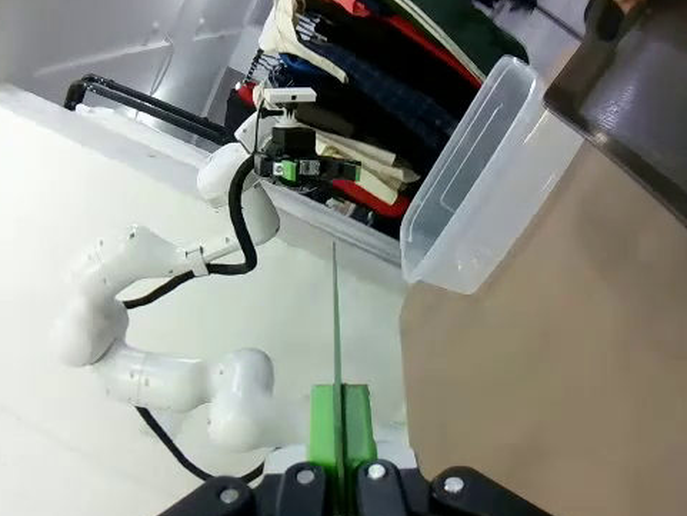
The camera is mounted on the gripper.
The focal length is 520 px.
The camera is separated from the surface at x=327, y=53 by 169.6 cm.
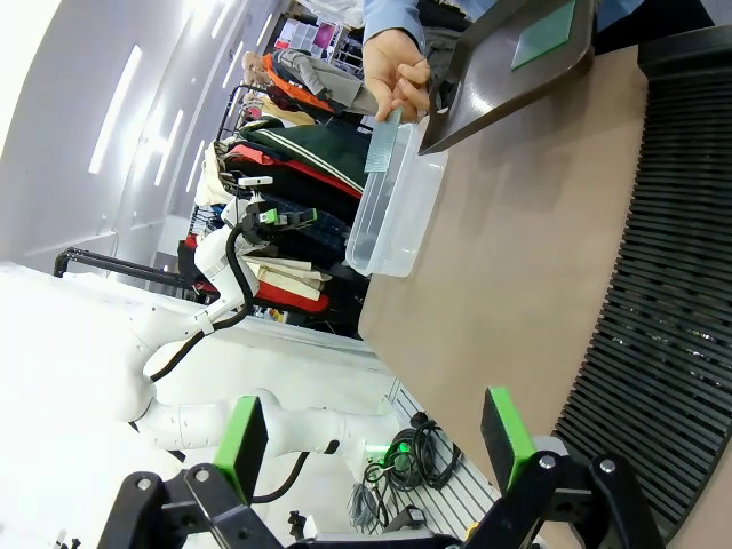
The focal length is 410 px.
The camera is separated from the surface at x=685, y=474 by 22.5 cm.
